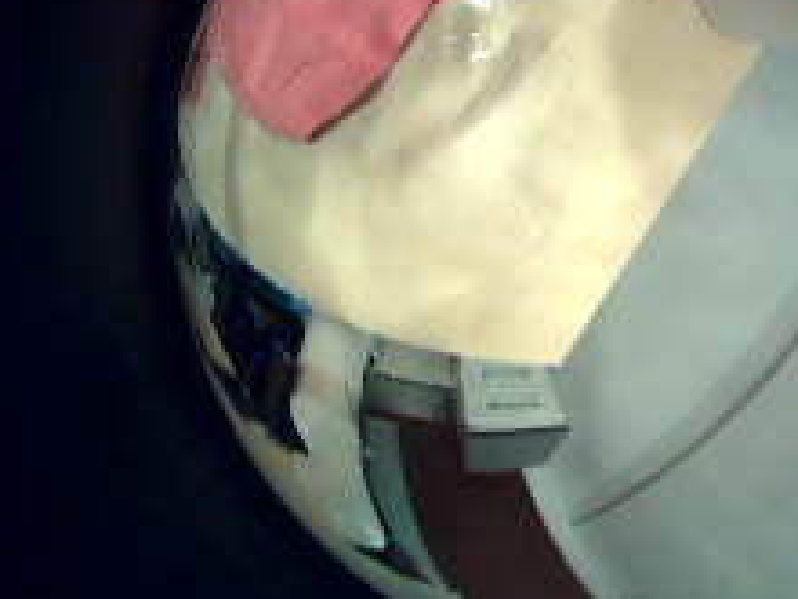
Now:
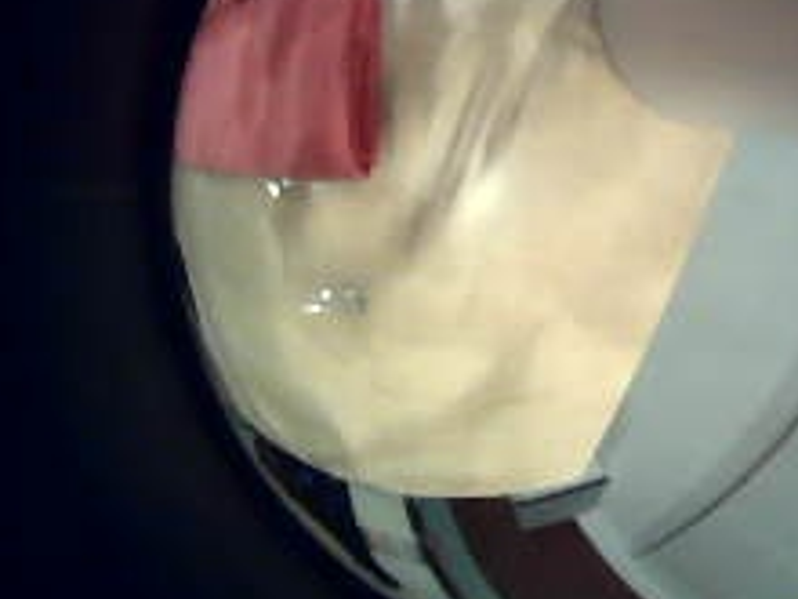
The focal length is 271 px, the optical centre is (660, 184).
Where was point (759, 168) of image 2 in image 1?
[768, 141]
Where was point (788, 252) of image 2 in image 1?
[782, 212]
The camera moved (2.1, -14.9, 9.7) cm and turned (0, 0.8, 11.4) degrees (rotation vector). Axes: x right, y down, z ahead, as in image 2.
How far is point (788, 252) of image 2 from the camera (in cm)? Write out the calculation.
Match in image 1: (782, 212)
Lens distortion: too large to triangulate
Estimated depth ≈ 59.3 cm
